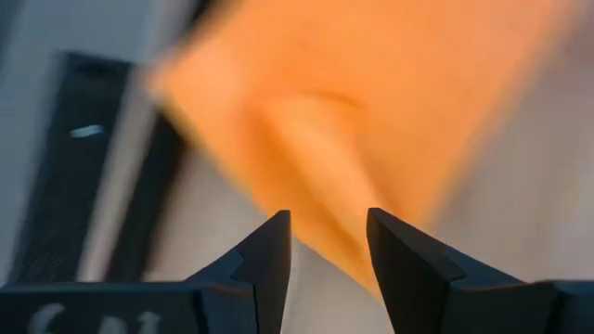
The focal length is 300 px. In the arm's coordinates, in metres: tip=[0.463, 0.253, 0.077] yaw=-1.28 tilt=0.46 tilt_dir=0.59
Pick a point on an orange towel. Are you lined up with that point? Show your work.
Orange towel: pixel (337, 94)
Spot straight below the gripper: (335, 212)
Gap right in the image ≈ 0.003 m
Gap up in the image ≈ 0.065 m
Image right, in the arm's axes = (cos(yaw), sin(yaw)) = (cos(-1.28), sin(-1.28)) = (0.287, -0.958)
Image up, in the arm's axes = (-sin(yaw), cos(yaw)) = (0.958, 0.287)
Move = gap right · image right + gap up · image up = 0.003 · (0.287, -0.958) + 0.065 · (0.958, 0.287) = (0.063, 0.016) m
Goal = tip + move = (0.463, 0.253) + (0.063, 0.016) = (0.526, 0.269) m
Distance to move = √(0.063² + 0.016²) = 0.065 m
Lined up (within 0.02 m)? 0.065 ≥ 0.02, so no
